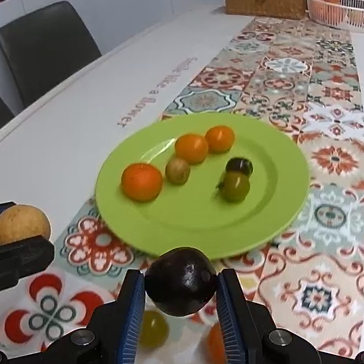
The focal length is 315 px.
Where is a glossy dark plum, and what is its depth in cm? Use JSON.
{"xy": [182, 282], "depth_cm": 11.4}
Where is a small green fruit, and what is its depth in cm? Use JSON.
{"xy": [153, 329], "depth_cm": 20.4}
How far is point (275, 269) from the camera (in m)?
0.25
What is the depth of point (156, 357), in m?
0.21
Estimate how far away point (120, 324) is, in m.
0.09
